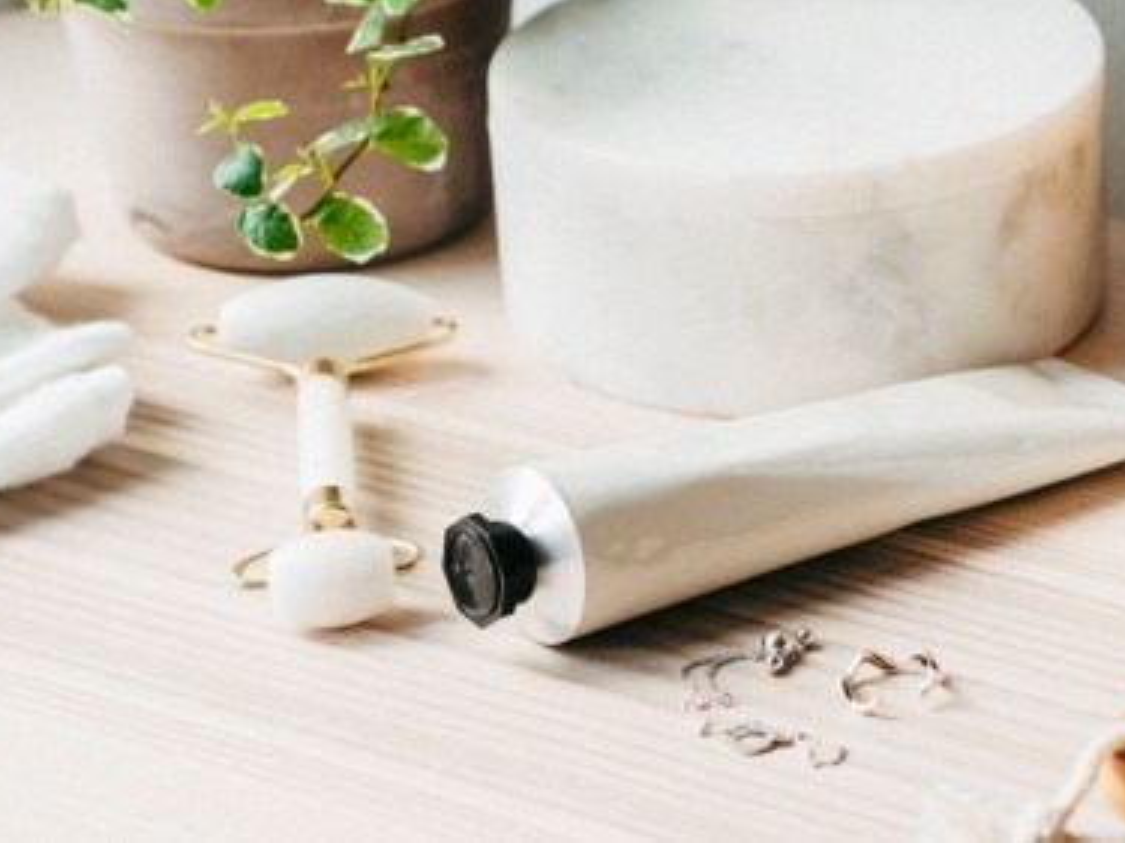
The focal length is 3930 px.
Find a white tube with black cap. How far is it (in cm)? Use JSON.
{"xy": [781, 487], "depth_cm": 81.3}
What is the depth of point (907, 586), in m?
0.82
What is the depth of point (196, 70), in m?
0.94
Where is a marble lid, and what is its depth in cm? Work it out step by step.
Location: (802, 79)
Endpoints: (496, 91), (1102, 67)
Size in the image = √((1102 - 496)² + (91 - 67)²) = 606 px
Real size ≈ 13.9 cm
Distance = focal length · real size / size in the image = 3930 · 13.9 / 606 = 90.1 cm
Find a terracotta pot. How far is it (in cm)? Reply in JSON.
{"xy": [301, 67], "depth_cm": 94.0}
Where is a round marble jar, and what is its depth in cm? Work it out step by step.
Location: (802, 175)
Endpoints: (496, 205), (1102, 145)
Size in the image = √((1102 - 496)² + (205 - 145)²) = 609 px
Real size ≈ 13.6 cm
Distance = focal length · real size / size in the image = 3930 · 13.6 / 609 = 87.8 cm
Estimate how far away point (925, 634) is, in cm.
80.4
